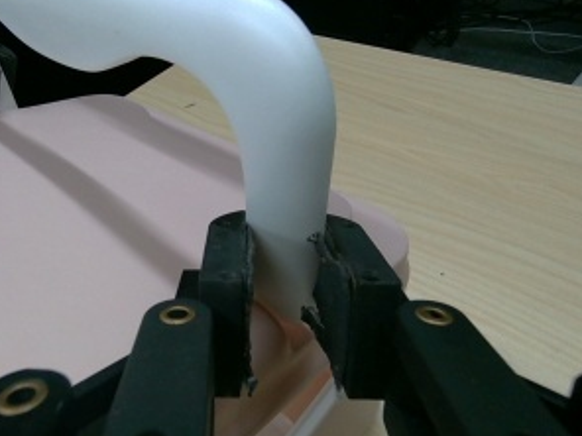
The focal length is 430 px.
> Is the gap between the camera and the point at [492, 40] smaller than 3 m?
yes
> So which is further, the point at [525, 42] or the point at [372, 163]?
the point at [525, 42]
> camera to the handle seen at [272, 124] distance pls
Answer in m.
0.082 m
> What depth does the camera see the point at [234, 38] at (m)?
0.077 m
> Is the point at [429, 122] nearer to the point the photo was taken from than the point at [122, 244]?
no
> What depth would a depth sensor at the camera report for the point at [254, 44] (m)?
0.077 m
